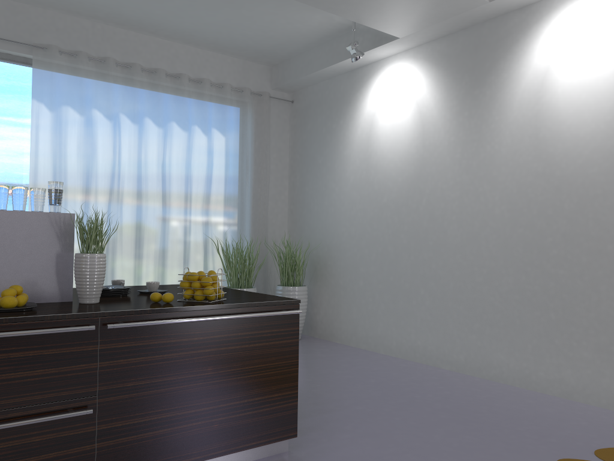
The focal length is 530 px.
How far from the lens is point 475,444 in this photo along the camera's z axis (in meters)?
3.14

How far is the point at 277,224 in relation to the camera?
7.09 m

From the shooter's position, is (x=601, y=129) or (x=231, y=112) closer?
(x=601, y=129)

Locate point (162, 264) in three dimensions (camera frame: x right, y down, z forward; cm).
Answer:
(-164, 39, 606)

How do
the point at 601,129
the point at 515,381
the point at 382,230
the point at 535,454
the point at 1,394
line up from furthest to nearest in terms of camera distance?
the point at 382,230 > the point at 515,381 > the point at 601,129 > the point at 535,454 > the point at 1,394

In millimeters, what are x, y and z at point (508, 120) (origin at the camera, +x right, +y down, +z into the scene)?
(1737, -950, 4591)

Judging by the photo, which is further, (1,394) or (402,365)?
(402,365)

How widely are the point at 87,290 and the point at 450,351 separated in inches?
139

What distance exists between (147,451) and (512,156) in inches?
144

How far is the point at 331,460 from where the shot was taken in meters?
2.88

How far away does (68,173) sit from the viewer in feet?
18.0

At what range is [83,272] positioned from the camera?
2.58 meters

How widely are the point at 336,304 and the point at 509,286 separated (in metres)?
2.30

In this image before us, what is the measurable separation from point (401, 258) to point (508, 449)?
8.71 feet

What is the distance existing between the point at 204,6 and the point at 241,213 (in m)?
2.45

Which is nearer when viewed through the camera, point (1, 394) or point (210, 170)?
point (1, 394)

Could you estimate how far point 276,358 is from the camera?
288 centimetres

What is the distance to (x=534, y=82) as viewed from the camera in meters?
4.41

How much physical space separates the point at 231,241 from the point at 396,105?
8.47 feet

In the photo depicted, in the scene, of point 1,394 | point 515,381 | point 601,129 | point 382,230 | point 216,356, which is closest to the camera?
point 1,394

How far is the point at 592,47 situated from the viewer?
4.05 meters

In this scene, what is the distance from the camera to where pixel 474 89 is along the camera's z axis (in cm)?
487

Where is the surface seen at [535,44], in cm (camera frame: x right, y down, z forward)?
(189, -154, 441)
